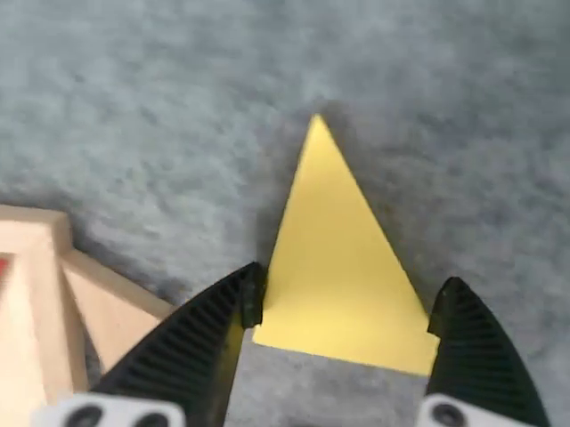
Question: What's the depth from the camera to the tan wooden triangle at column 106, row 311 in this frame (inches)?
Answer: 4.6 inches

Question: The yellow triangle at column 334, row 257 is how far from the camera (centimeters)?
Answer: 11.2 centimeters

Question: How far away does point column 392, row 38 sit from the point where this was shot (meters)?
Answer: 0.096 meters

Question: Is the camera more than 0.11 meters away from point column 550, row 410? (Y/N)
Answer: Y

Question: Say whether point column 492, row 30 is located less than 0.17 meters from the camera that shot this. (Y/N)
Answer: Y

